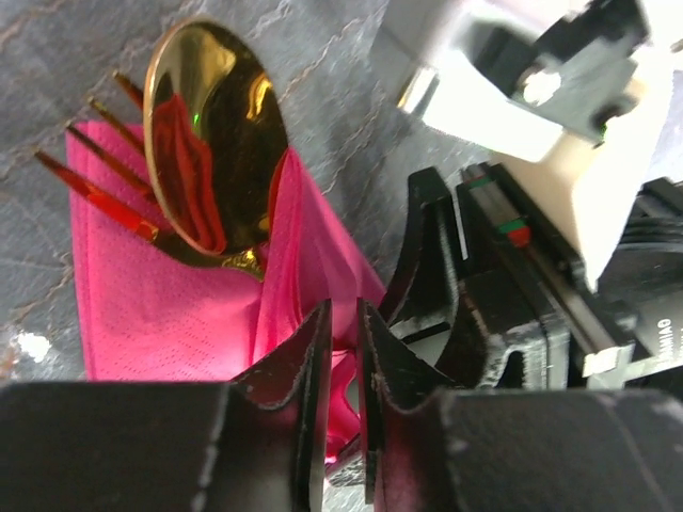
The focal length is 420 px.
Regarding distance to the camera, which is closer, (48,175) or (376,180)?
(48,175)

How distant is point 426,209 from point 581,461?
10.5 cm

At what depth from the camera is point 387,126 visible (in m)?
0.153

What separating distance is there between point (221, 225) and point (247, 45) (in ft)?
0.157

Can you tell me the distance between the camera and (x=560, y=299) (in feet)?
0.306

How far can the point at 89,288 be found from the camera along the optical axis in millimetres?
107

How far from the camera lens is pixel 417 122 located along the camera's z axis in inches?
6.39

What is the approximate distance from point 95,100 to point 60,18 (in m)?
0.016

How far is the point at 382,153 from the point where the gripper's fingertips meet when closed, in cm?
6.0

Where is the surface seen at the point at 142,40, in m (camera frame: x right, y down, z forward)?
(-0.046, -0.049, 0.093)

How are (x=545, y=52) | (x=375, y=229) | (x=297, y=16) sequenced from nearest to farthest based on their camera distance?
(x=545, y=52), (x=297, y=16), (x=375, y=229)

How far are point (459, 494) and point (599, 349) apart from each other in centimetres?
6.5

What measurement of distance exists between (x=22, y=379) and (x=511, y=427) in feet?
0.397

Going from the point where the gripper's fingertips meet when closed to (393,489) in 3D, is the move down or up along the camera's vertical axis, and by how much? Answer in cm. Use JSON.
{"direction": "down", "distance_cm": 1.8}

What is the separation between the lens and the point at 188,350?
0.439ft

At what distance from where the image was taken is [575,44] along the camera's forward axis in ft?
0.215

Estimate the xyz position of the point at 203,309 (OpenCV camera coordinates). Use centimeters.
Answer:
(-4.5, 1.6, 13.0)

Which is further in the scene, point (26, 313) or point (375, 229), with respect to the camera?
point (375, 229)

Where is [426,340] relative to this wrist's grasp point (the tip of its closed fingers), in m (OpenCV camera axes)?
(0.033, 0.014, 0.016)

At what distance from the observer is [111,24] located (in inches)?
3.46

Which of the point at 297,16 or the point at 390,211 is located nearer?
the point at 297,16

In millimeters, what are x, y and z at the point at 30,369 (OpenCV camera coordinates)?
(-81, 28, 105)

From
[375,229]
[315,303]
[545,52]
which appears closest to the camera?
[545,52]

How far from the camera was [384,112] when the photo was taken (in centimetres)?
14.9

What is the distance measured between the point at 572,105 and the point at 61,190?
0.352ft

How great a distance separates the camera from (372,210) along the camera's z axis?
166 millimetres

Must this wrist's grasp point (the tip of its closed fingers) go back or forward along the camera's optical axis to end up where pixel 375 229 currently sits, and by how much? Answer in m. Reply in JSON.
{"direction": "forward", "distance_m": 0.022}
